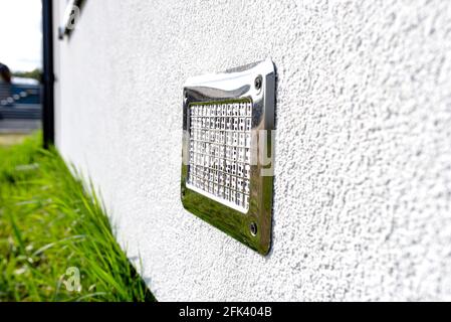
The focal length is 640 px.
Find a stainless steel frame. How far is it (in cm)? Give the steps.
Location: (261, 145)
Edge pixels: (235, 68), (241, 242)
Size in the image = √((241 - 235)² + (242 - 68)²) = 174 px
Actual size ≈ 16.7 cm
Distance from the camera = focal length · actual size / size in the image = 640 · 16.7 / 174 = 61.4 cm
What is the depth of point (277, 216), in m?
0.589
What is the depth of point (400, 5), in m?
0.467
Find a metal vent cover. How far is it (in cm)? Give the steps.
Location: (231, 151)
Edge pixels: (229, 70), (235, 237)
Size in the image = √((235 - 229)² + (237 - 70)²) = 167 px
Actual size ≈ 17.2 cm
Distance from the camera = focal length · actual size / size in the image = 640 · 17.2 / 167 = 65.9 cm
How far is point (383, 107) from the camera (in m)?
0.482
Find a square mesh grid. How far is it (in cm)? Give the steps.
Location: (221, 151)
Edge pixels: (217, 102), (225, 204)
Size in the image = √((225 - 217)² + (204 - 102)²) = 102 px
Actual size ≈ 11.0 cm
Distance from the camera = focal length · actual size / size in the image = 640 · 11.0 / 102 = 69.0 cm
